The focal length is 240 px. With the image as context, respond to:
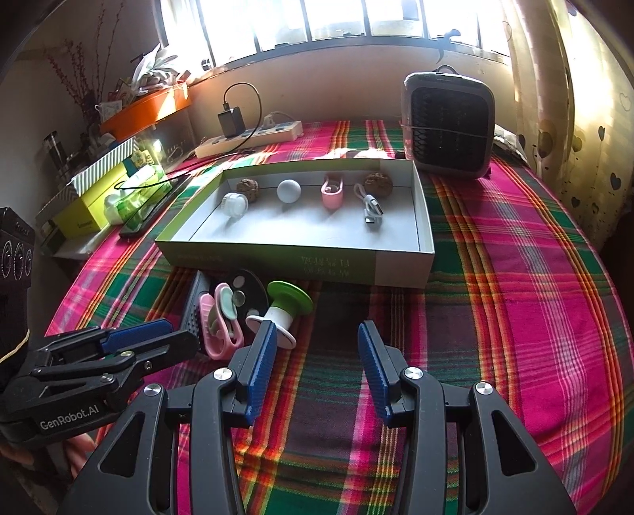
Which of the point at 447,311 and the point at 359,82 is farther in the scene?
the point at 359,82

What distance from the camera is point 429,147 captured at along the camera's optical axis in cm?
24.5

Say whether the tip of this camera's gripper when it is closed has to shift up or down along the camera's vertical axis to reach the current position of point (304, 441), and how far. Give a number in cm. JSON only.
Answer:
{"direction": "down", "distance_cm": 6.0}

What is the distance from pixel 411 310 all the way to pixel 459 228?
0.106m

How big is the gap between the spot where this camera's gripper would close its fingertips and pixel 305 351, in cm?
2.7

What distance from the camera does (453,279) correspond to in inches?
6.46

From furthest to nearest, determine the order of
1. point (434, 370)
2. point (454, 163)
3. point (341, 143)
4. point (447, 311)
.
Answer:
1. point (341, 143)
2. point (454, 163)
3. point (447, 311)
4. point (434, 370)

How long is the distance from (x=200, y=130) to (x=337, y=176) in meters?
0.595

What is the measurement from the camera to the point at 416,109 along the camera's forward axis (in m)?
0.220

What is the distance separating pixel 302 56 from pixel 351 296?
0.585m

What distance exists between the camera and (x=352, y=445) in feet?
0.339

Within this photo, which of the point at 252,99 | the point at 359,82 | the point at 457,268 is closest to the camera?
the point at 457,268

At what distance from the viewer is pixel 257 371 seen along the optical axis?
0.081 meters

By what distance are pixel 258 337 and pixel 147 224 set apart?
1.036ft

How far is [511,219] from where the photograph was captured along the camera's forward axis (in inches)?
7.82

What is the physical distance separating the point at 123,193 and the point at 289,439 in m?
0.465

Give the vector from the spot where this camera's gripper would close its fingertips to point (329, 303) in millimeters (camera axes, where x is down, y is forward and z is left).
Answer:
(-10, 41, -9)

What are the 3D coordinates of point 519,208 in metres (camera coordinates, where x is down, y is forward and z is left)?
(-0.068, 0.208, -0.242)

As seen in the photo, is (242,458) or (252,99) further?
(252,99)

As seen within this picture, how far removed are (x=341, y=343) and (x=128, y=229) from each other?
1.230 feet

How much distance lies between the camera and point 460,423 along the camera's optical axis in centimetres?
6.0

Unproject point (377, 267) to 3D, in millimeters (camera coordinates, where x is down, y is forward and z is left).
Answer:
(1, 156, -41)

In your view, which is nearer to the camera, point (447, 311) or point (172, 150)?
point (447, 311)

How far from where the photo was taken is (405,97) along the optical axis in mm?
222

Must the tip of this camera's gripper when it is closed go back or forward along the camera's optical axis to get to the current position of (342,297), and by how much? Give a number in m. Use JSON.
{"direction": "forward", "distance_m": 0.043}

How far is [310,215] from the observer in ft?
0.801

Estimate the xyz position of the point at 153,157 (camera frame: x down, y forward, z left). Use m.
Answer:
(-0.285, 0.494, 0.427)
